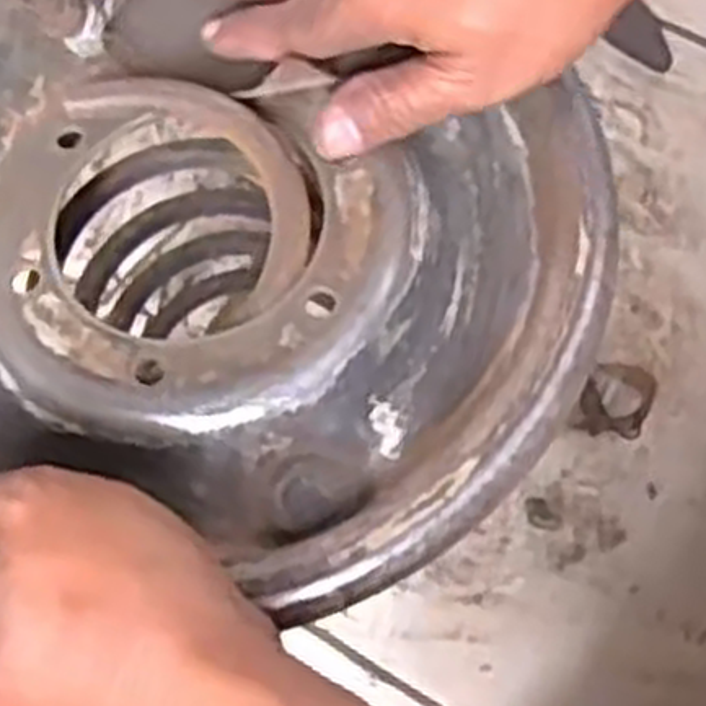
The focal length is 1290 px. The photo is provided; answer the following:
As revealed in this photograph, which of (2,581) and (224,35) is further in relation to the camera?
(224,35)

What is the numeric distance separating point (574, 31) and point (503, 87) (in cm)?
2.9

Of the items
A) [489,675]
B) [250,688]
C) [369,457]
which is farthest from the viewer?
[489,675]

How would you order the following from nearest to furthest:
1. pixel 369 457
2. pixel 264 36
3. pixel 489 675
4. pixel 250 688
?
pixel 250 688
pixel 369 457
pixel 264 36
pixel 489 675

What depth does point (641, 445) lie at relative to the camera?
0.695 meters

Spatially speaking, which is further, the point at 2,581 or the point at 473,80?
the point at 473,80

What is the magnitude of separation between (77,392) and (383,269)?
10.3 centimetres

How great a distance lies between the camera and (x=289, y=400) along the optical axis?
1.294 feet

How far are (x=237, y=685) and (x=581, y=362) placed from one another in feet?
0.466

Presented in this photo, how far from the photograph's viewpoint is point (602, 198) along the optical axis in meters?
0.402

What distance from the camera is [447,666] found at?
26.42 inches

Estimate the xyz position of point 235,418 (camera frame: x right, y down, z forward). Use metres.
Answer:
(-0.036, 0.019, 0.394)

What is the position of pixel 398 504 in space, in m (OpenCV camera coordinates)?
(0.012, 0.041, 0.364)

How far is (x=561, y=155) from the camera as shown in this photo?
414mm

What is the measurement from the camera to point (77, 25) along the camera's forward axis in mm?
448

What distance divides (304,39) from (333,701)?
0.214 m

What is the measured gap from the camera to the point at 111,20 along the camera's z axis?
17.66 inches

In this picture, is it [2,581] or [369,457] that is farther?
[369,457]

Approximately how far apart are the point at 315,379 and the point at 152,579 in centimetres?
9.4

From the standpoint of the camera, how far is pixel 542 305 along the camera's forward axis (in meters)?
0.390

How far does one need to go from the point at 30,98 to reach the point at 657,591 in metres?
0.411

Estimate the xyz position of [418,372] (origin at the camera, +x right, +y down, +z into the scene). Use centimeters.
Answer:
(2.0, 0.5, 40.4)

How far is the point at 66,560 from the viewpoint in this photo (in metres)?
0.325
